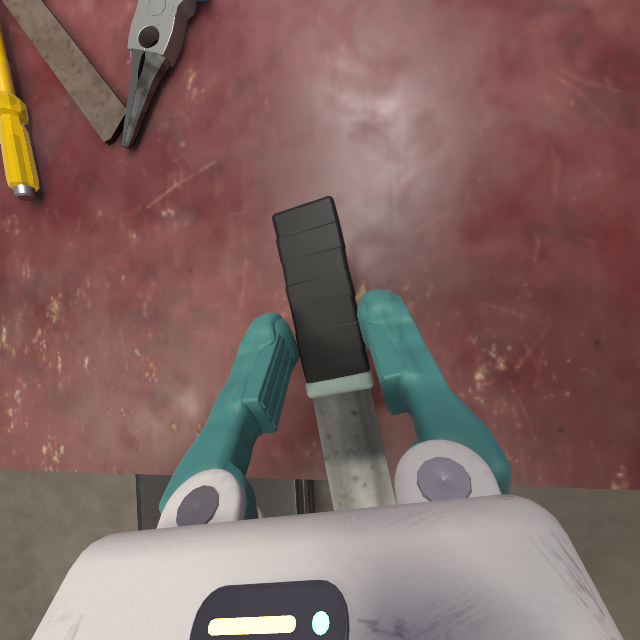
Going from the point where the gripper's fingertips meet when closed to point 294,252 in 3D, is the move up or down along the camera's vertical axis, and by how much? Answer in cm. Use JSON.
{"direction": "up", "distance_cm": 2.9}

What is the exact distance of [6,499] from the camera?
114.3 cm

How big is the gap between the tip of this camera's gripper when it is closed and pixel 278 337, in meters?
0.020

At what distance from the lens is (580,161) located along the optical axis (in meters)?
0.155

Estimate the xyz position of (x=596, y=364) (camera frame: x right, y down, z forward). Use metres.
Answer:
(0.132, 0.021, 0.154)

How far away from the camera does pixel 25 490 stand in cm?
112.9

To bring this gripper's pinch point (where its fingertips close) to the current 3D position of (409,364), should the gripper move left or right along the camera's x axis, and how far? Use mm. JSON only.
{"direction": "right", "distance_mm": 21}

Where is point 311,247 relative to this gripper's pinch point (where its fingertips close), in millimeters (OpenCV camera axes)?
(-6, -31, 0)

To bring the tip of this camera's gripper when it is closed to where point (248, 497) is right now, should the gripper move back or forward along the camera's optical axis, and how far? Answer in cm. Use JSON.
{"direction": "back", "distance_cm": 4.9}

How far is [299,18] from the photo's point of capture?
17.8 cm

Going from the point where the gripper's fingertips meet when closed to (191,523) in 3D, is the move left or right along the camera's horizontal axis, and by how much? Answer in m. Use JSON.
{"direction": "left", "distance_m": 0.028}

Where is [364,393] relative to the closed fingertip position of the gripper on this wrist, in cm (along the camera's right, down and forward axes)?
(1.4, 2.5, -0.1)

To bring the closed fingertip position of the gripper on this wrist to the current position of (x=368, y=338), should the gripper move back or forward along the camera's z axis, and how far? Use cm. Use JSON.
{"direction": "back", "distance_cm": 2.1}

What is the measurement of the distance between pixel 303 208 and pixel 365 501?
0.114m

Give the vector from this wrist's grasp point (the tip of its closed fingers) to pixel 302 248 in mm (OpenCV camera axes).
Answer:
(-9, -30, 1)

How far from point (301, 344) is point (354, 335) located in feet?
0.068

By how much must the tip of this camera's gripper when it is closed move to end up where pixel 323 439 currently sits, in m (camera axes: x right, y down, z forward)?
(-0.001, 0.043, 0.002)

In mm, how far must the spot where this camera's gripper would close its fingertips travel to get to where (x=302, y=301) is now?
14

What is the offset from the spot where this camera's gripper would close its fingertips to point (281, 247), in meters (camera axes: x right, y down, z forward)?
(-0.018, -0.031, 0.002)
